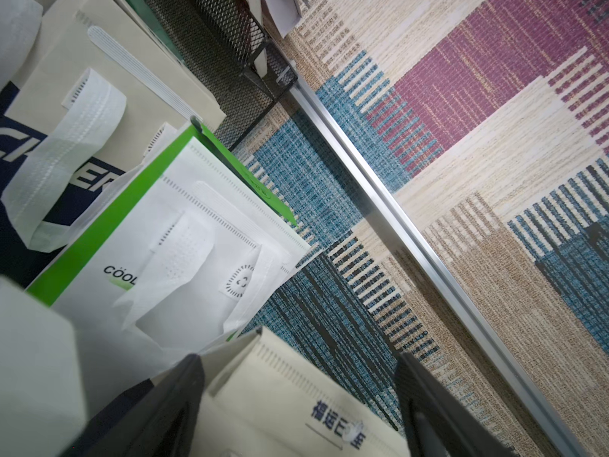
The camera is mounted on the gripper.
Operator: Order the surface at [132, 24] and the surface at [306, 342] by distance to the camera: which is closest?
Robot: surface at [132, 24]
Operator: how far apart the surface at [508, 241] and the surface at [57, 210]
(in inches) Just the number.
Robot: 21.9
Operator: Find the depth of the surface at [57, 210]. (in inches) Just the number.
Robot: 7.2
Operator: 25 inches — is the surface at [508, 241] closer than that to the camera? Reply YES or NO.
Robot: YES
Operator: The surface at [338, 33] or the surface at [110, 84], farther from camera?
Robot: surface at [338, 33]
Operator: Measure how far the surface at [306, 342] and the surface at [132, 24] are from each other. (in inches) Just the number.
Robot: 18.7
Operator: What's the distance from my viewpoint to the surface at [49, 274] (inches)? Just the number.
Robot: 5.8
